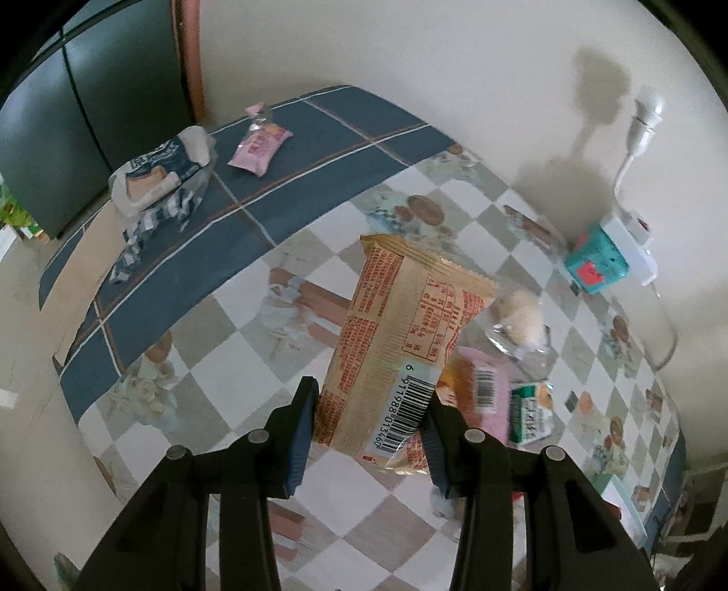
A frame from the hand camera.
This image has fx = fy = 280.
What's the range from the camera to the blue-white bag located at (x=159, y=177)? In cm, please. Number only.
24.3
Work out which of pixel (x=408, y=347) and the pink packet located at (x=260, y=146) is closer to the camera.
pixel (x=408, y=347)
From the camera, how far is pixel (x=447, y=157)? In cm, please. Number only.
37.0
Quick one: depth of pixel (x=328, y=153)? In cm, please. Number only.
33.4
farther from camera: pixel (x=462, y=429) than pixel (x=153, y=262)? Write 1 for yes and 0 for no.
0
